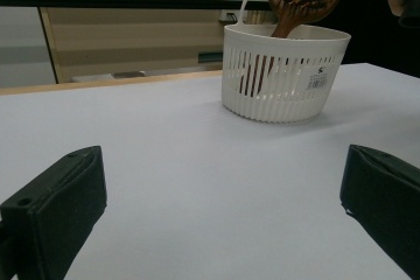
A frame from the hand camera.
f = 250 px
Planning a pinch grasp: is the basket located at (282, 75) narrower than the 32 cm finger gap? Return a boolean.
true
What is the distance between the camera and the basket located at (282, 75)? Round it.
That's 28 cm.
